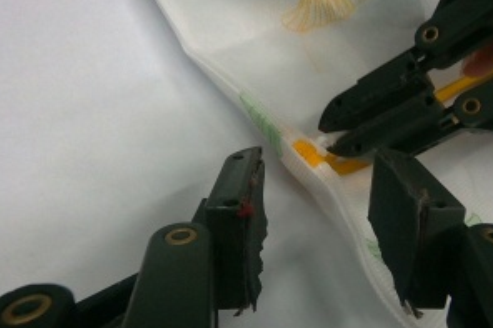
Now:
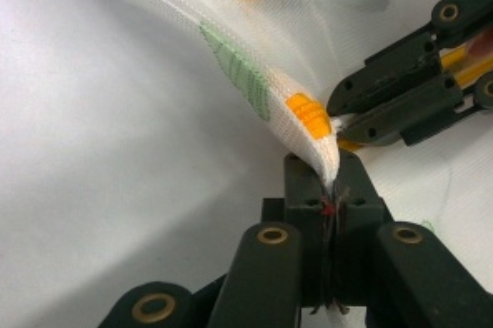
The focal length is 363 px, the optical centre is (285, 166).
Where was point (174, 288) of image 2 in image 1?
on the gripper
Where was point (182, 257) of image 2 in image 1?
hidden
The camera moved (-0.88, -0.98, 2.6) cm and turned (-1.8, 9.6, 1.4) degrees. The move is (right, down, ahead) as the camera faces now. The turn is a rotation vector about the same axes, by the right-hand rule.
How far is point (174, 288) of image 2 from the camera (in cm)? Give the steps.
Same point in image 1: it moves with the camera, so can't triangulate
Depth ≈ 6.0 cm
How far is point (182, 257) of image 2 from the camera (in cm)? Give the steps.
Same point in image 1: hidden, so can't triangulate
Depth ≈ 12.7 cm
